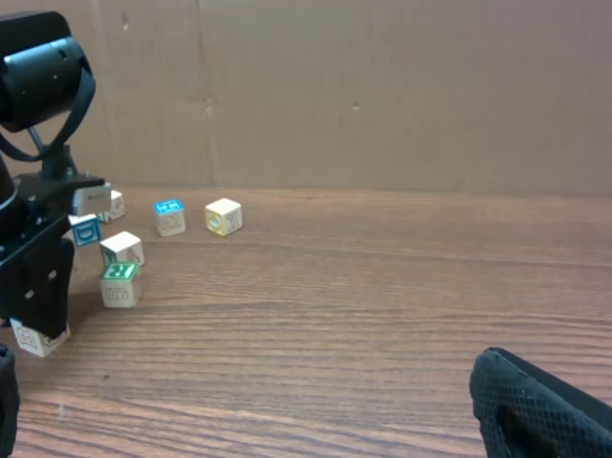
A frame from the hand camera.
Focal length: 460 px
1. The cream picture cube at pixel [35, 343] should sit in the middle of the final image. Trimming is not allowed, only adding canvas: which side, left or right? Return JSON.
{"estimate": "left"}
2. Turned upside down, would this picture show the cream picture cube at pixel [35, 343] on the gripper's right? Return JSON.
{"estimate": "yes"}
